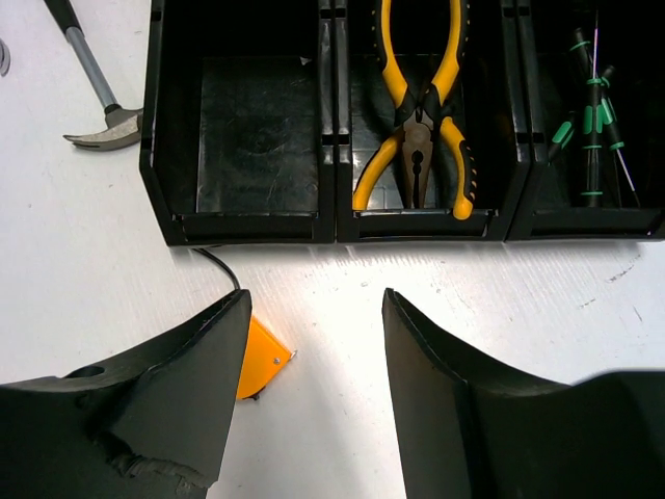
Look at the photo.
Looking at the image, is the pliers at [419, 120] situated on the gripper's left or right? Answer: My answer: right.
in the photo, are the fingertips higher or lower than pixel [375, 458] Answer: In the photo, the fingertips appear higher than pixel [375, 458].
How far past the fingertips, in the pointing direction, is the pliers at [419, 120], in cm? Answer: I'd say 17.6 cm.
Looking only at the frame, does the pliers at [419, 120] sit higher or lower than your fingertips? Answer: In the frame, the pliers at [419, 120] appears higher than the fingertips.
